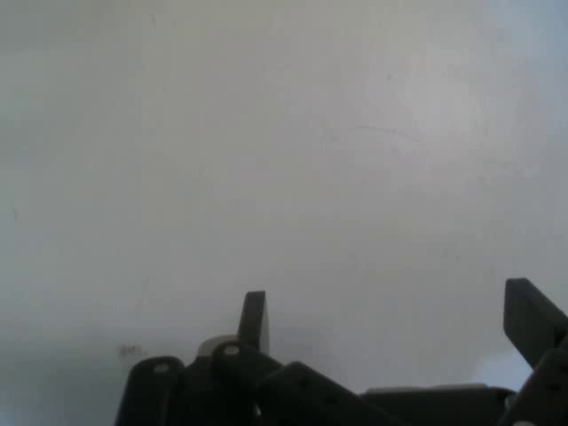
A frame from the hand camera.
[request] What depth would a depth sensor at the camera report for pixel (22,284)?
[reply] 32 centimetres
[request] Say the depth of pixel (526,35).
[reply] 35 centimetres
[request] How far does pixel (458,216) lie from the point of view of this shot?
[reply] 34 centimetres
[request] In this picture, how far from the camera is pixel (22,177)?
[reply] 32 centimetres
